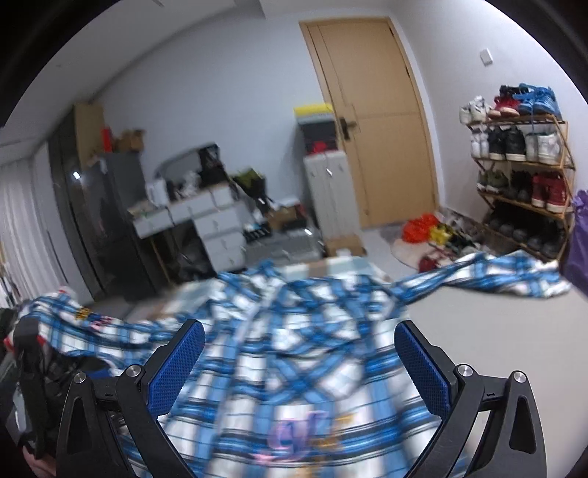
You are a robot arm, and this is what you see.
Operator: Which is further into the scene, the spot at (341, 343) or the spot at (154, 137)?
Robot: The spot at (154, 137)
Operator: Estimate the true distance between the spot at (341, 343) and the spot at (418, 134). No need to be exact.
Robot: 201 cm
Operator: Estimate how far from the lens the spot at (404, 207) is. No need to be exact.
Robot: 190 cm
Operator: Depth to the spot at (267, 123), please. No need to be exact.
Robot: 163 cm
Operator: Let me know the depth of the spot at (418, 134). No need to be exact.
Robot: 160 cm
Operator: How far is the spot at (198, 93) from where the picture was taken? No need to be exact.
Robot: 149 cm
